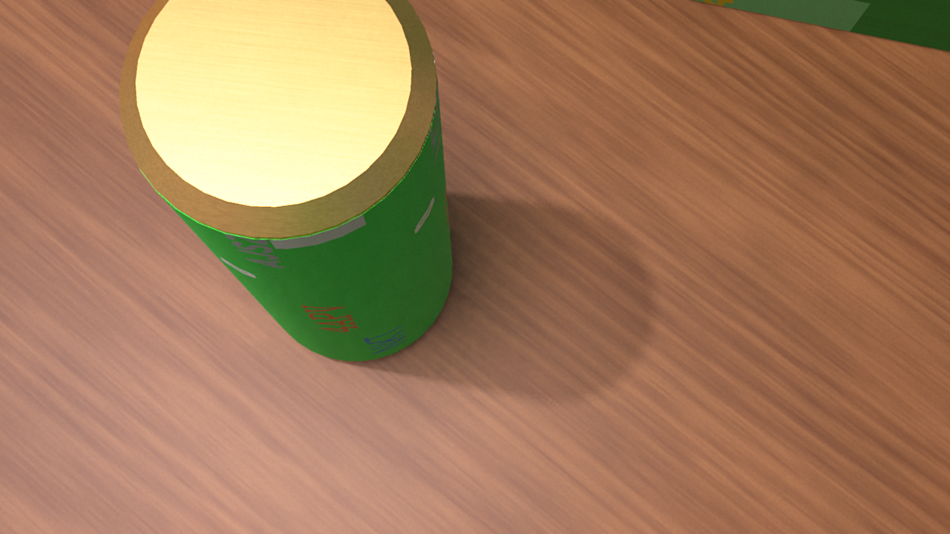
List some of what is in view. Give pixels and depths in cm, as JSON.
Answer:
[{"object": "can", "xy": [301, 158], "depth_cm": 17.1}]

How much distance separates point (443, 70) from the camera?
31.9 centimetres

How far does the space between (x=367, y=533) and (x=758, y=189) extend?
0.148 metres

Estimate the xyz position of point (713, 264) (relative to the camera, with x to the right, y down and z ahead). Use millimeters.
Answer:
(68, -1, 305)

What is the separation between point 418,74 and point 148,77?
44 mm

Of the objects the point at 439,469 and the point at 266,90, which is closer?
the point at 266,90

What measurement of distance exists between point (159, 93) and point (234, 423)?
0.461 feet

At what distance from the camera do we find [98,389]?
296mm

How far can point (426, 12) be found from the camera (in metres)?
0.324

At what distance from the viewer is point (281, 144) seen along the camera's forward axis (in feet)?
0.561

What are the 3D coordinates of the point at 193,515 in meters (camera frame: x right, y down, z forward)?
(-0.076, 0.067, 0.287)

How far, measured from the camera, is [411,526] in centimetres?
28.7

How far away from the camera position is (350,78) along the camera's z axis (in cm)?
17.4

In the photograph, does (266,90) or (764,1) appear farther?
(764,1)

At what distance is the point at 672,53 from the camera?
0.321 metres

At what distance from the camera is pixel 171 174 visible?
17.1cm

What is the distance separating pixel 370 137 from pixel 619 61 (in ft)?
0.543

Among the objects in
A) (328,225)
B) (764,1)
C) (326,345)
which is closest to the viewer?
(328,225)
